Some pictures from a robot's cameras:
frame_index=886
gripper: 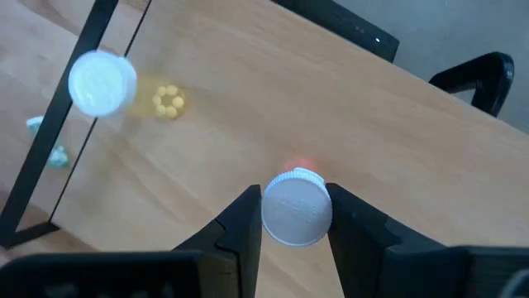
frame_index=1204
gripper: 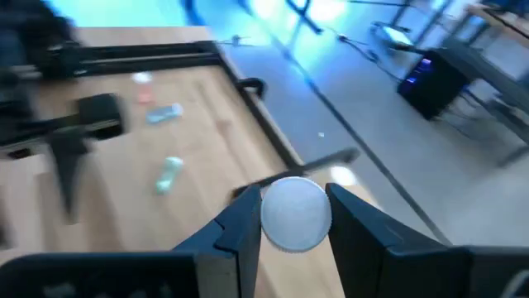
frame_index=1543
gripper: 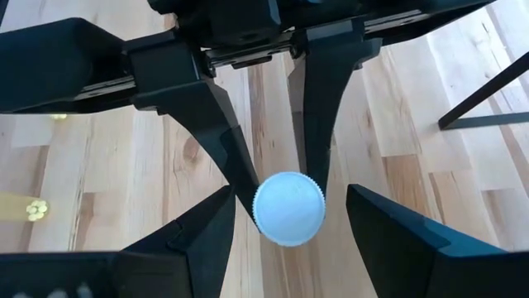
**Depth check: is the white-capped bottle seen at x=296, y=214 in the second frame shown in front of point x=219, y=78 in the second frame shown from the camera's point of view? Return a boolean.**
true

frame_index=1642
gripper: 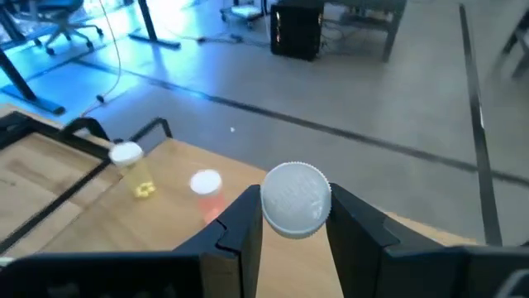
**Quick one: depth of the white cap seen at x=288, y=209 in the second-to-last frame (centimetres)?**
9.6 cm

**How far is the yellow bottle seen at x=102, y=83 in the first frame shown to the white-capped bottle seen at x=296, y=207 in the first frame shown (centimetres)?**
9.1 cm

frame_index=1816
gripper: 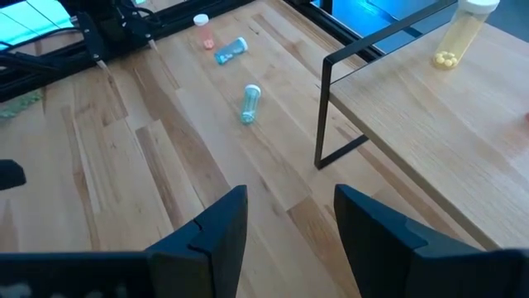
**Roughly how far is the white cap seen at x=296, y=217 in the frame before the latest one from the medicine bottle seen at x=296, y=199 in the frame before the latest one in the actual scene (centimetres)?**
0.6 cm

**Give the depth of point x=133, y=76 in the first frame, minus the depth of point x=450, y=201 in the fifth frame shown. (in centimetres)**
-7.2 cm

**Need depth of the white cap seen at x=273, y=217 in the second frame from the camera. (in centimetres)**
9.5 cm

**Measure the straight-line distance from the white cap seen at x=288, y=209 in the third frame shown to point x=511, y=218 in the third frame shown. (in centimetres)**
28.0 cm

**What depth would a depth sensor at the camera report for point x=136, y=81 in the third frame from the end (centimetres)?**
9.4 cm

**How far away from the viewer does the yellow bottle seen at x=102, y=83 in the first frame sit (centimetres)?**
10.7 cm

